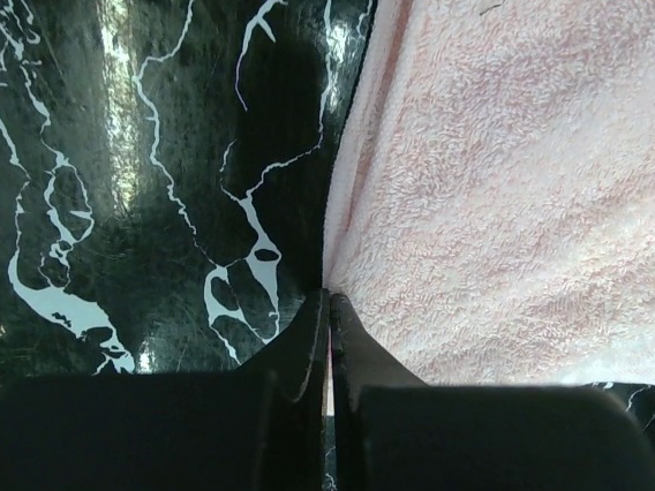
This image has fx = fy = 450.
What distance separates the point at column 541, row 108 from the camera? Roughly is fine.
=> 13 centimetres
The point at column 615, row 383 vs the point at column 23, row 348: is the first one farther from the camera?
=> Yep
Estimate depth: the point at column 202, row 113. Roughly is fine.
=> 12 centimetres
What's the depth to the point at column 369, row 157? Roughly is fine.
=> 13 centimetres
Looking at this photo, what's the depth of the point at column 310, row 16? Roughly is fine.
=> 11 centimetres
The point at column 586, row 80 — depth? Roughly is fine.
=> 13 centimetres
